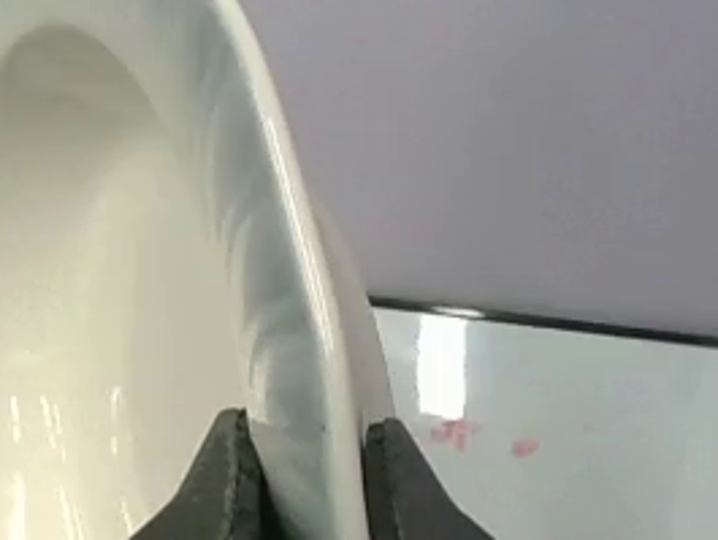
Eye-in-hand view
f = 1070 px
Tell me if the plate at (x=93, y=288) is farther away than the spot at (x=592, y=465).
No
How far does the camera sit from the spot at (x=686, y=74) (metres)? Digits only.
0.452
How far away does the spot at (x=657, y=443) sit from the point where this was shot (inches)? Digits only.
20.5
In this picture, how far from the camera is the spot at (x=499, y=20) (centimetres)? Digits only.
45.1
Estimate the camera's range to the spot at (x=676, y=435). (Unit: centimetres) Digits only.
52.0
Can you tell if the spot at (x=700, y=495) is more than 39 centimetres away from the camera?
Yes
